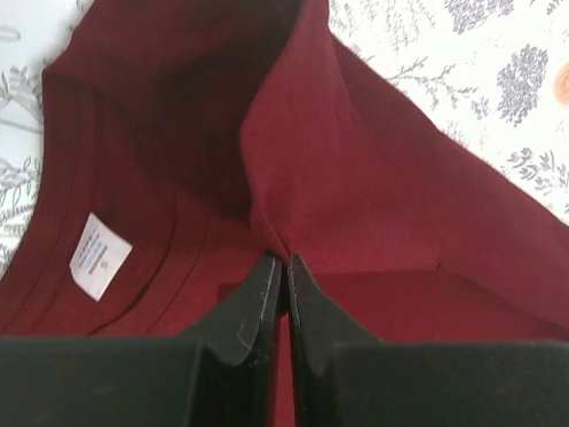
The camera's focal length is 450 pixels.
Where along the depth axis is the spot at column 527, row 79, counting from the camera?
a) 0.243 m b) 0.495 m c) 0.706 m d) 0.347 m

d) 0.347 m

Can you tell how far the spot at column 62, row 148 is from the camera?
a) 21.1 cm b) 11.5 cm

a) 21.1 cm

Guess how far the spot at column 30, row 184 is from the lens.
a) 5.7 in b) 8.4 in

b) 8.4 in

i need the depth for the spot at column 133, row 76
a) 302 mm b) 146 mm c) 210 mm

c) 210 mm

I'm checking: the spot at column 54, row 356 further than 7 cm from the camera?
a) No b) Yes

a) No

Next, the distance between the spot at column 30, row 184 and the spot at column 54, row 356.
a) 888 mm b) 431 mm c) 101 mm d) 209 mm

d) 209 mm

